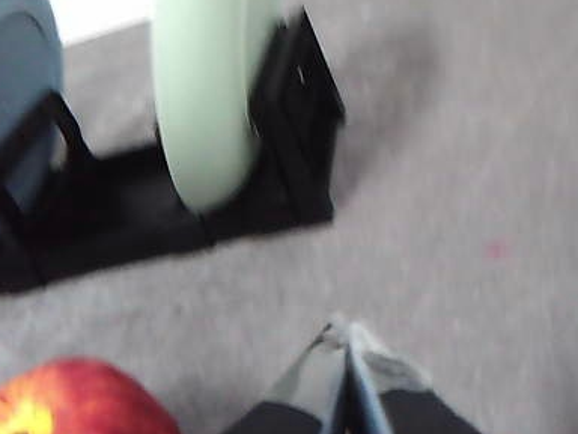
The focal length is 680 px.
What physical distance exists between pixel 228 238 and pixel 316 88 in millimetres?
104

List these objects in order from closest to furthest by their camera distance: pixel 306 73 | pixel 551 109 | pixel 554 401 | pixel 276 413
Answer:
pixel 276 413 < pixel 554 401 < pixel 551 109 < pixel 306 73

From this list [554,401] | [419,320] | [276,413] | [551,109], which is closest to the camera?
[276,413]

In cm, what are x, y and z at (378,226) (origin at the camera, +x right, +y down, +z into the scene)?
(4.5, 0.5, 34.2)

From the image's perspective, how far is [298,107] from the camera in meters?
0.356

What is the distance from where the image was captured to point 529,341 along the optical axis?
9.92 inches

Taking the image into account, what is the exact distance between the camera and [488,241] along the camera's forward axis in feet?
0.991

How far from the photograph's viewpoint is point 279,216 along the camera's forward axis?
0.363 metres

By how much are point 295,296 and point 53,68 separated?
25.1 cm

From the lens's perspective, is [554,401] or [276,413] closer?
[276,413]

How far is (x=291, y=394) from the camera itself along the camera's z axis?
9.9 centimetres

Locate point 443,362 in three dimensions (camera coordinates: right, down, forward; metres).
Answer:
(0.060, 0.057, 0.261)

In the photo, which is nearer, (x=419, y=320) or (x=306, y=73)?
(x=419, y=320)

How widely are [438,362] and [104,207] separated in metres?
0.273

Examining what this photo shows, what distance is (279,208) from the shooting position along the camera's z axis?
36.0 centimetres

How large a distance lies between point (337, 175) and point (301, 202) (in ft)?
0.157

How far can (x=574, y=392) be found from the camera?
22.9cm

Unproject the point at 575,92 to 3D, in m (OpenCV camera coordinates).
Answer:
(0.159, -0.069, 0.364)

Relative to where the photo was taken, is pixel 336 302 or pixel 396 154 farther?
pixel 396 154

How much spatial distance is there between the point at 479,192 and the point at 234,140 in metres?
0.123

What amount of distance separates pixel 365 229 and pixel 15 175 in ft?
0.710

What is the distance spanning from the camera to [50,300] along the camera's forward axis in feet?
1.326

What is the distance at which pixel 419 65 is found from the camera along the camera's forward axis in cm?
46.0
